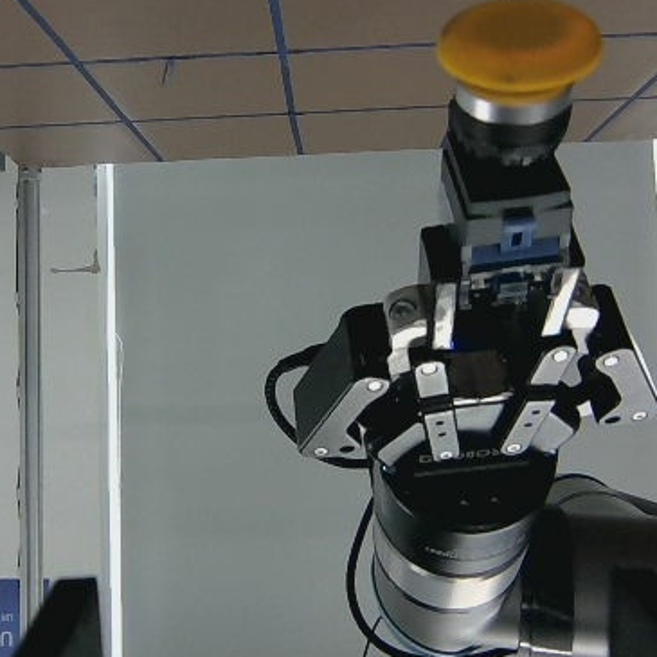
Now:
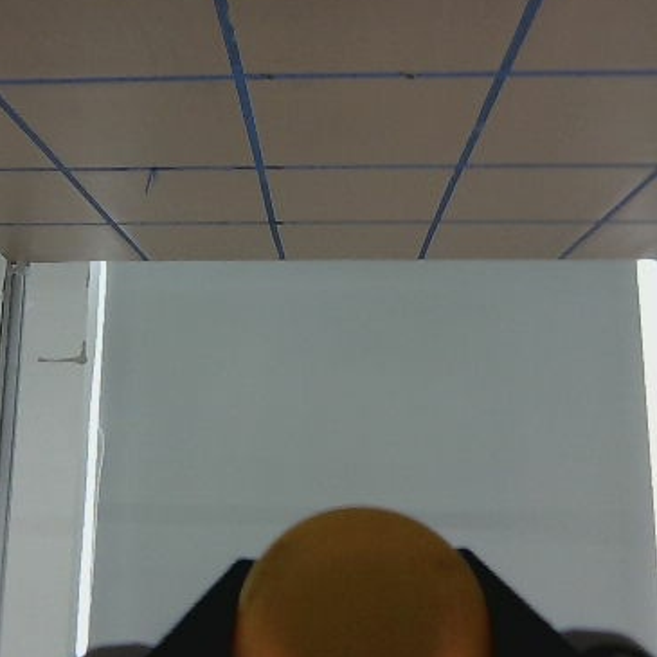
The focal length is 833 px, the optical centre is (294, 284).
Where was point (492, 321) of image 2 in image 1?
hidden
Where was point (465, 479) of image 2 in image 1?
hidden
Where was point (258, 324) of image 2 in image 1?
[270, 225]
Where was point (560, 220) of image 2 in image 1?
[591, 98]
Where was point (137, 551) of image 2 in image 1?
[163, 452]
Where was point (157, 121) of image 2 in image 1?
[176, 3]
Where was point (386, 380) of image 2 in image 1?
[401, 276]
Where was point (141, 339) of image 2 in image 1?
[153, 245]
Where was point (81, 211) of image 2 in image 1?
[95, 109]
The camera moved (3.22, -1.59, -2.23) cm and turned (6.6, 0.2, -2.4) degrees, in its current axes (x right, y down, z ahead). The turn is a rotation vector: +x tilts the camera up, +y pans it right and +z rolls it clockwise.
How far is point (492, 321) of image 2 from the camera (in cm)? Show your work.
Same point in image 1: hidden, so can't triangulate
Depth ~ 260.9 cm
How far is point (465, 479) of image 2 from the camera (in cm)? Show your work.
Same point in image 1: hidden, so can't triangulate
Depth ~ 252.3 cm
